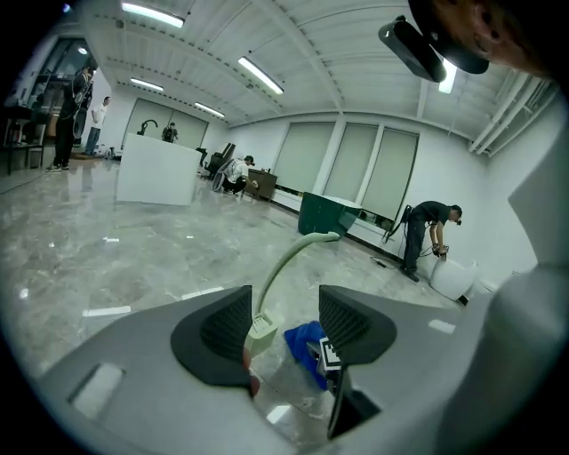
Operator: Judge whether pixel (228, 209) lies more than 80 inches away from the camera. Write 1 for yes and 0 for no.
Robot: 0
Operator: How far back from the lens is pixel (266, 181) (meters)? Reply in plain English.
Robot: Pixel (266, 181) has a depth from the camera of 3.367 meters.
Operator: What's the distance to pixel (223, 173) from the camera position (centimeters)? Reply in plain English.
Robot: From the lens, pixel (223, 173) is about 251.2 centimeters away.
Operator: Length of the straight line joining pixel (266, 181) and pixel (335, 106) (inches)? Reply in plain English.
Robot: As the crow flies, pixel (266, 181) to pixel (335, 106) is 100.9 inches.
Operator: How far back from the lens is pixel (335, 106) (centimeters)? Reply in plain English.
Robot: Along the camera's viewing axis, pixel (335, 106) is 248.1 centimeters out.
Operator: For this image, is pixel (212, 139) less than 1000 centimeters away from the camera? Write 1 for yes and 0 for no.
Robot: 1
